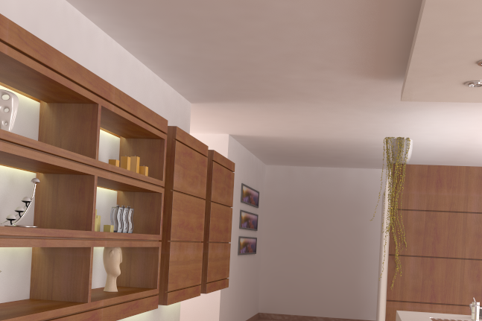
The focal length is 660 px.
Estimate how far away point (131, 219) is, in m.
3.949
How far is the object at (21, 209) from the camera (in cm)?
281.1
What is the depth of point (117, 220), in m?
3.853
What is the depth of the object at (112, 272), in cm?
380.2
